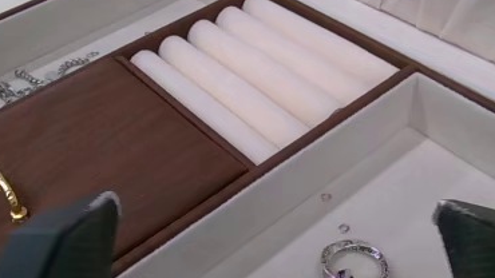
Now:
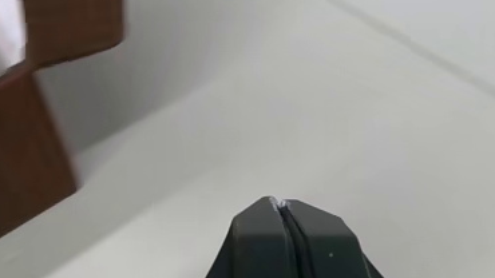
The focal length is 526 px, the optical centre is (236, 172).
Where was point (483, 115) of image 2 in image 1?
out of view
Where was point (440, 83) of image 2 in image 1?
out of view
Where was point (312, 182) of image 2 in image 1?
out of view
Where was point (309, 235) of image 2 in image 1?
on the gripper
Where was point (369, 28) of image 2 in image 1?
out of view
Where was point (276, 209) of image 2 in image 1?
on the gripper
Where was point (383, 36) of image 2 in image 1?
out of view
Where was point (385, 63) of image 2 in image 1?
out of view
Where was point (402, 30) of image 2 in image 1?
out of view
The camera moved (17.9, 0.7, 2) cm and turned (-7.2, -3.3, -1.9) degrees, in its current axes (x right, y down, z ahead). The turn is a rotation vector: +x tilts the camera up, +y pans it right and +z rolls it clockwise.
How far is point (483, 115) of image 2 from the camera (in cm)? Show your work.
Same point in image 1: out of view, so can't triangulate
Depth ≈ 17.2 cm
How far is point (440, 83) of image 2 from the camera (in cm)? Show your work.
Same point in image 1: out of view, so can't triangulate
Depth ≈ 18.3 cm
